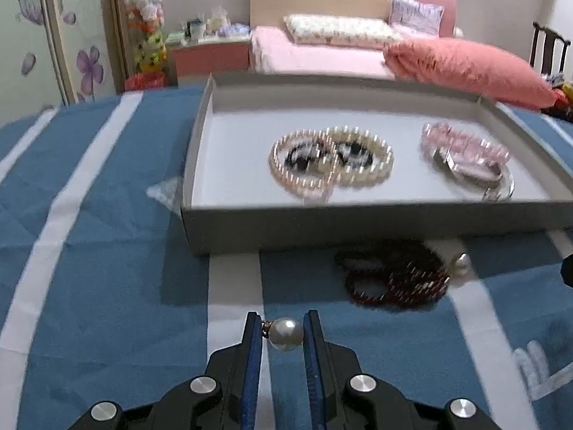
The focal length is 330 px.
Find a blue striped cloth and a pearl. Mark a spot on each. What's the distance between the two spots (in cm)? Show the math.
Blue striped cloth: pixel (46, 238), depth: about 18.2 cm
Pearl: pixel (284, 332), depth: about 11.8 cm
Gap in the image plane: about 16.7 cm
Depth gap = 18.2 - 11.8 = 6.4 cm
Total distance = sqrt(gap in the image plane^2 + depth gap^2) = sqrt(16.7^2 + 6.4^2) = 17.9 cm
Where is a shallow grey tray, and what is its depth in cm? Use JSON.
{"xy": [235, 208], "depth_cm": 15.4}
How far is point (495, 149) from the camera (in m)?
0.251
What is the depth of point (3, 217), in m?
0.196
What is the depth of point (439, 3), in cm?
165.7
